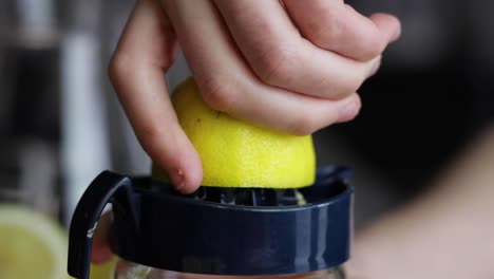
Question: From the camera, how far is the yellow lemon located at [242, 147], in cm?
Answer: Around 42.4 cm.

